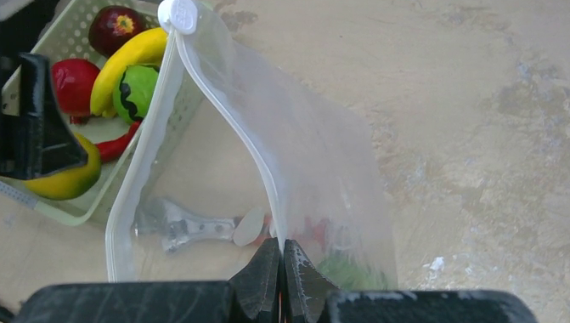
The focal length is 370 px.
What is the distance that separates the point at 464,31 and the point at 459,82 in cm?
7.7

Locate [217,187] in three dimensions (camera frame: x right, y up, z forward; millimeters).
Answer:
(-80, -31, 441)

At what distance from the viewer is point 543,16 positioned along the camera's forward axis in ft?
1.50

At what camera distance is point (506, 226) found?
372 mm

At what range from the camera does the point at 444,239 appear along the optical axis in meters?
0.38

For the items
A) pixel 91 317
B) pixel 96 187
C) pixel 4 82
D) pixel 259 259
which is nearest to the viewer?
pixel 91 317

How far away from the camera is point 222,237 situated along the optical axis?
16.31 inches

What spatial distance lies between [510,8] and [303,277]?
20.59 inches

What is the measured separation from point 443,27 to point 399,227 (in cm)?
27.3

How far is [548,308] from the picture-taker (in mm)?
340

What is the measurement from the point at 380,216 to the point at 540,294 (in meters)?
0.16

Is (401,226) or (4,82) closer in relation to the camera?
(4,82)

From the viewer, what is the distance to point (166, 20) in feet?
0.48

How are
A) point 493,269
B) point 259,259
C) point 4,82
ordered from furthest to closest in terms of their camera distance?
point 493,269 → point 4,82 → point 259,259

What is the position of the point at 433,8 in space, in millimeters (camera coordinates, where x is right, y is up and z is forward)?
(200, 206, 488)

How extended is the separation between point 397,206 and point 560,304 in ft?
0.56

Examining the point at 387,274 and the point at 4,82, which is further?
the point at 387,274

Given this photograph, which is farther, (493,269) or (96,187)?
(96,187)

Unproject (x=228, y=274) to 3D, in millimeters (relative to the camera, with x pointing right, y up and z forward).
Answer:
(-61, -122, 400)

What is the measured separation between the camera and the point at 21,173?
0.29 meters

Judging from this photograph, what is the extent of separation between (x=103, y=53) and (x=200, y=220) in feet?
0.90

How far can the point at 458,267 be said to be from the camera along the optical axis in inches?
14.40

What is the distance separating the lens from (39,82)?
289mm
